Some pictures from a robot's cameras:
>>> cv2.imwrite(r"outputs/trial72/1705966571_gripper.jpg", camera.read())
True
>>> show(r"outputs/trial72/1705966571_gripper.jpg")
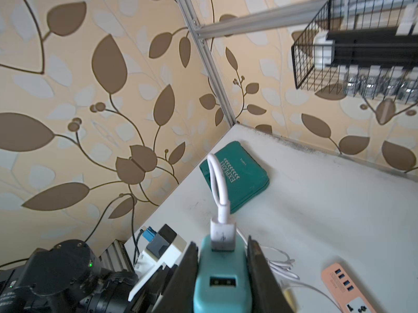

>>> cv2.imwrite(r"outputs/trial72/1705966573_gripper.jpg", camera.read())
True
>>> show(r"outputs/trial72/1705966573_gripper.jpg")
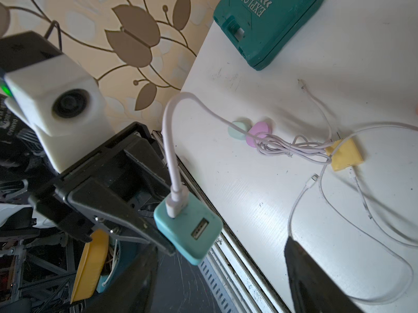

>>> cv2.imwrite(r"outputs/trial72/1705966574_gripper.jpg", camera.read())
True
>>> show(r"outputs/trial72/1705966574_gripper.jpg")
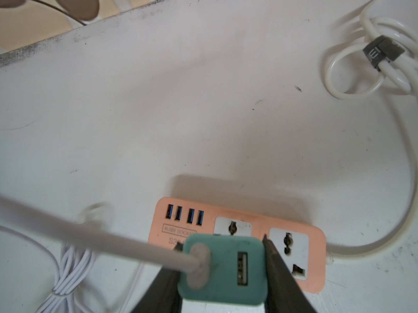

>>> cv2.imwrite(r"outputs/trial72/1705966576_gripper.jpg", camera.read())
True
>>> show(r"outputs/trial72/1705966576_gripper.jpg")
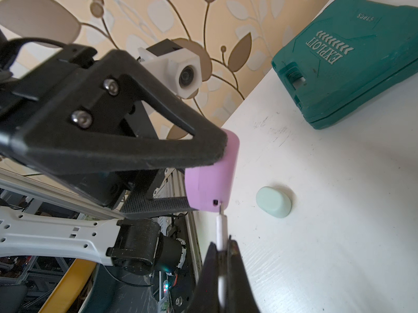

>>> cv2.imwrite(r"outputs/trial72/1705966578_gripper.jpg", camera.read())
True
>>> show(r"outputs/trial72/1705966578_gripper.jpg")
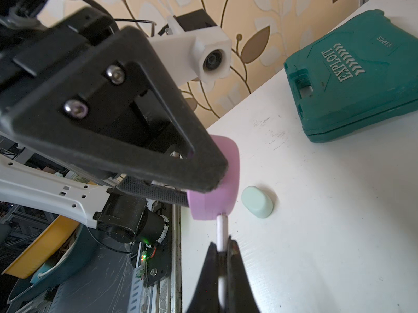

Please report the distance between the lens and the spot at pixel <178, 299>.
Its depth is about 320 mm.

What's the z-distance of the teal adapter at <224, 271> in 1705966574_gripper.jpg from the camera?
Roughly 75 mm from the viewpoint.

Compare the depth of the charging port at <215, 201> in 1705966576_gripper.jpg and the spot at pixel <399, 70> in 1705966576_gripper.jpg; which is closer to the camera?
The charging port at <215, 201> in 1705966576_gripper.jpg is nearer the lens.

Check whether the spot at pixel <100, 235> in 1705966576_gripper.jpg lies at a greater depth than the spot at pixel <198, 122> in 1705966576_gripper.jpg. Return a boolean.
True

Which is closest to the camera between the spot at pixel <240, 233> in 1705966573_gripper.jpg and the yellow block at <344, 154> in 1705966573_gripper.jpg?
The yellow block at <344, 154> in 1705966573_gripper.jpg is nearer the lens.

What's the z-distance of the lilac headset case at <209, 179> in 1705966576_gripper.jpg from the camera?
Roughly 95 mm from the viewpoint.

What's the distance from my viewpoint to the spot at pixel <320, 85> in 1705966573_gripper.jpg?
I'd estimate 321 mm.

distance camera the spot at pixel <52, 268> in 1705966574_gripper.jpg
Approximately 215 mm.

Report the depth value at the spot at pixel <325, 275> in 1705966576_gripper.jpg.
About 205 mm.

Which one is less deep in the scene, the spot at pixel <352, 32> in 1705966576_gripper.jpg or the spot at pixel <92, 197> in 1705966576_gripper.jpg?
The spot at pixel <92, 197> in 1705966576_gripper.jpg is closer.

